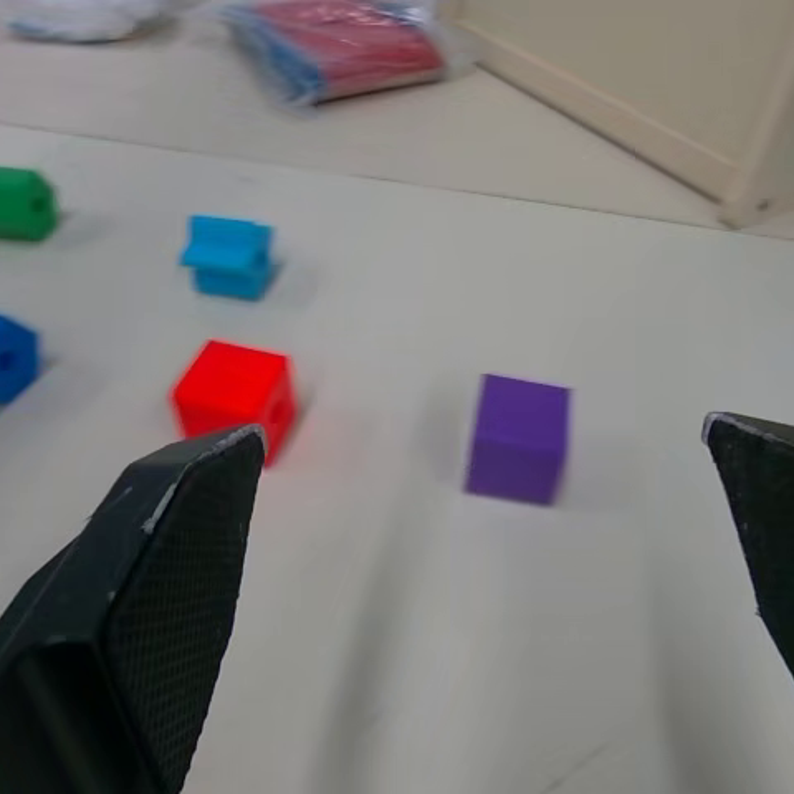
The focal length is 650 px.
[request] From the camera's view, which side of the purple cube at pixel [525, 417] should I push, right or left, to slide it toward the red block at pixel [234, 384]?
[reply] right
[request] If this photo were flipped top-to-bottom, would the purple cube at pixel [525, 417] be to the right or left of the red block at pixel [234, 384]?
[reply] right
